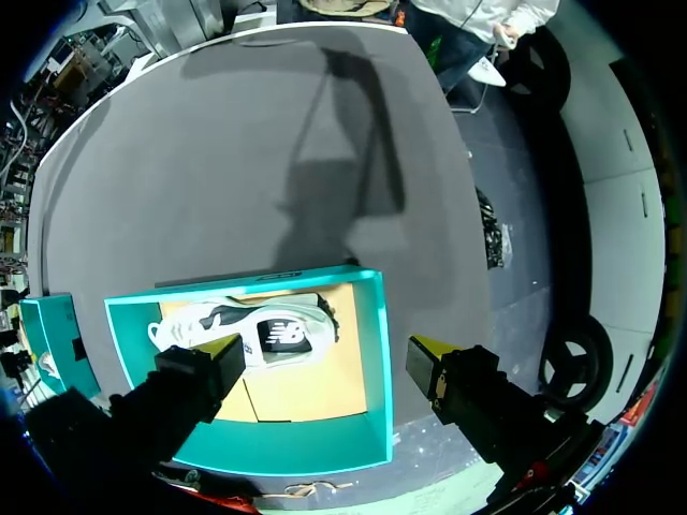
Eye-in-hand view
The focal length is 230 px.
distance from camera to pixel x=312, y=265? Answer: 35.5 cm.
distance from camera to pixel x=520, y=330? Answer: 128.9 cm.
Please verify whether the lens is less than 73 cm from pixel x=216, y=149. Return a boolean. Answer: True
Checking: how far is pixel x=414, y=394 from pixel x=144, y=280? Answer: 57.4 cm.
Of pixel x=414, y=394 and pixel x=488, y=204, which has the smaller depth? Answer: Pixel x=414, y=394.
